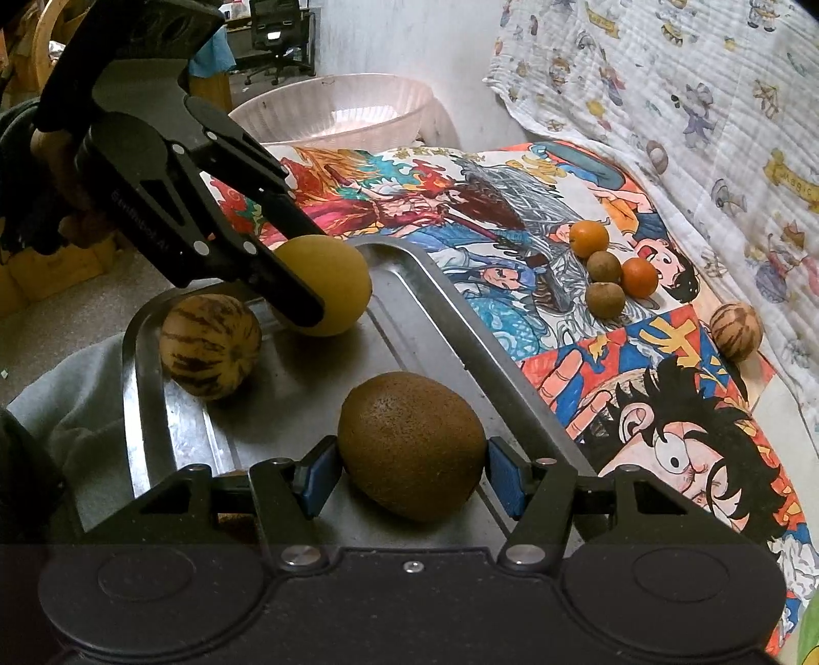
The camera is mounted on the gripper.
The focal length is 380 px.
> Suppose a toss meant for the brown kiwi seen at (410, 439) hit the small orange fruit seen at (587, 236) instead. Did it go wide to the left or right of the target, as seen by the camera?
right
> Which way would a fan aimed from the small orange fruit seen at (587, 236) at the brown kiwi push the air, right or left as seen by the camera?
left
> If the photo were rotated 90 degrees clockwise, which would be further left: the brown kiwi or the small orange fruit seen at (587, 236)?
the brown kiwi
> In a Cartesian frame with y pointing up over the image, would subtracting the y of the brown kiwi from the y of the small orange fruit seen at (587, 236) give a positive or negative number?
positive
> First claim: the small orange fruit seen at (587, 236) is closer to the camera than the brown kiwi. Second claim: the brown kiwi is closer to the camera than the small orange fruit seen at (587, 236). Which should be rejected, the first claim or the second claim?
the first claim
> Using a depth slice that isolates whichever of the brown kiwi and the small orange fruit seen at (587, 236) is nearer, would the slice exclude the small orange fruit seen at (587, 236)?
yes
